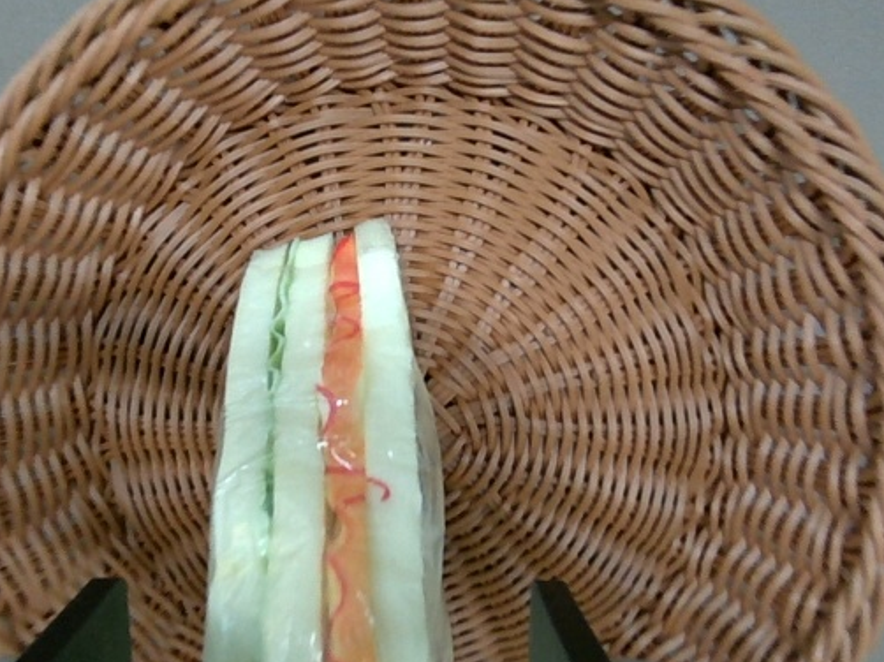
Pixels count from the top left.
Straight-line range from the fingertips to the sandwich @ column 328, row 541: 0.8 inches.
